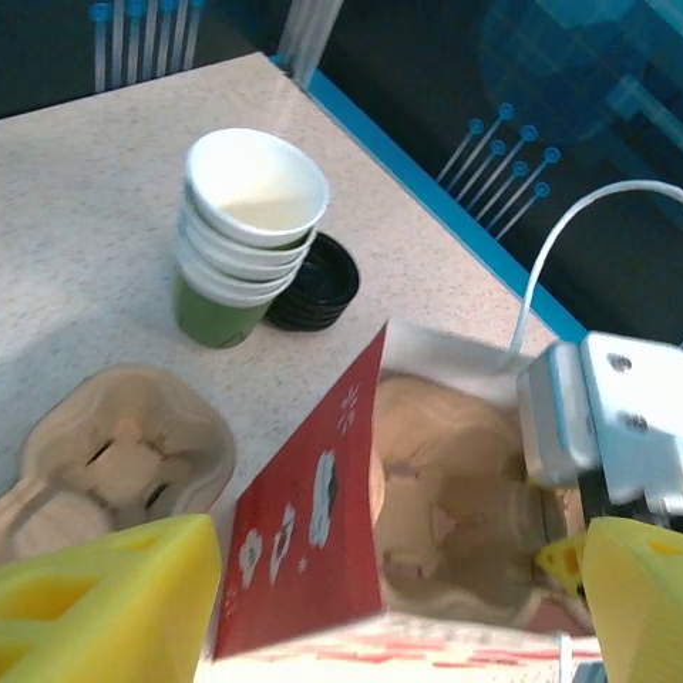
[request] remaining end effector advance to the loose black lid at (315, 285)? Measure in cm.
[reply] 40.3 cm.
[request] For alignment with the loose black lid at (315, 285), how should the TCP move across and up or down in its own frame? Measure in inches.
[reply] 3.1 in to the left; 4.4 in down.
